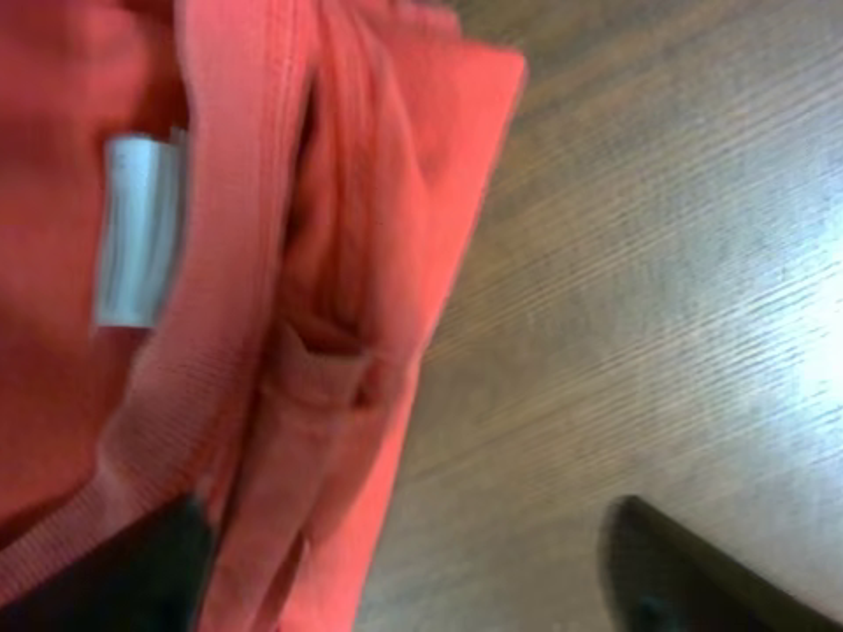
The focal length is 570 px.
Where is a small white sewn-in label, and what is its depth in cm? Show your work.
Location: (143, 158)
Edge pixels: (132, 324), (148, 137)
Span in the image = sqrt((148 - 132)**2 + (324 - 137)**2) = 188 px
True span ~ 3.3 cm
Distance from the camera = focal length * true span / span in the image = 570 * 3.3 / 188 = 10.0 cm
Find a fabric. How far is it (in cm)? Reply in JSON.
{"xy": [43, 422], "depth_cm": 11.0}
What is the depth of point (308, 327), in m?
0.113
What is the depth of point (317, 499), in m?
0.115
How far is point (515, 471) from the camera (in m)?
0.172
